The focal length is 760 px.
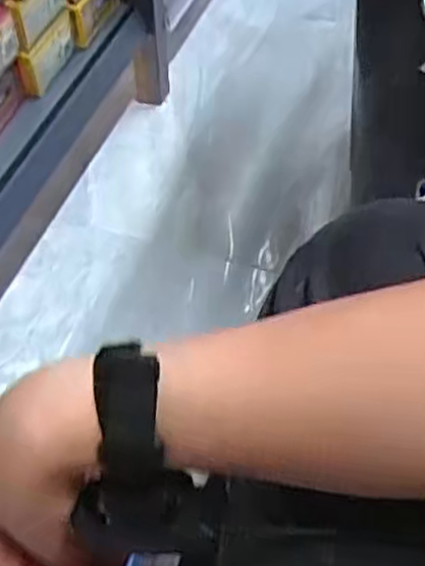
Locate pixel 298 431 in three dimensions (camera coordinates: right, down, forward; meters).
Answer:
(0.035, 0.061, 0.306)

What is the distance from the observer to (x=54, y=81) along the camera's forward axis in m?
0.688

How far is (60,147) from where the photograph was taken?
72.3 centimetres

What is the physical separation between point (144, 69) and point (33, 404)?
0.545 meters

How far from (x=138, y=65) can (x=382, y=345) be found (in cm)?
56.9

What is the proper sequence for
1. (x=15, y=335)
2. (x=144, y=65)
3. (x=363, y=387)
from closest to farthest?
1. (x=363, y=387)
2. (x=15, y=335)
3. (x=144, y=65)

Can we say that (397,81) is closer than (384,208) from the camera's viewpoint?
No

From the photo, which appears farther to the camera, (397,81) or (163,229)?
(163,229)

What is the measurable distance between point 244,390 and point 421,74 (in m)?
0.222

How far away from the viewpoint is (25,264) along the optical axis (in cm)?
69.8

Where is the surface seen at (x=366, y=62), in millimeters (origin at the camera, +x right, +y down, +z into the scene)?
(86, -123, 443)

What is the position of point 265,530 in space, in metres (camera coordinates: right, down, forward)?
(0.024, 0.114, 0.343)

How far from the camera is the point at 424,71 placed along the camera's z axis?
0.424 meters

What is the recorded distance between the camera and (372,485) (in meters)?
0.315

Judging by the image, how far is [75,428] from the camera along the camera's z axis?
313mm

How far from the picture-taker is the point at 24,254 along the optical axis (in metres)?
0.720

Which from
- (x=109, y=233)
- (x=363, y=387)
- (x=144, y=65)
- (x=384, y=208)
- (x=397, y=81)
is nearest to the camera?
(x=363, y=387)

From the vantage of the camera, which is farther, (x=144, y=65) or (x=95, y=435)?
(x=144, y=65)

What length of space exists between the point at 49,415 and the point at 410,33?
0.875 feet

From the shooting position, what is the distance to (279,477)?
1.047 feet

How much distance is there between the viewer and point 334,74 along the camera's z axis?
91.6cm

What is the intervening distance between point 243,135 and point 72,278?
0.826ft

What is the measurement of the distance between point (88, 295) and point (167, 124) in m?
0.234
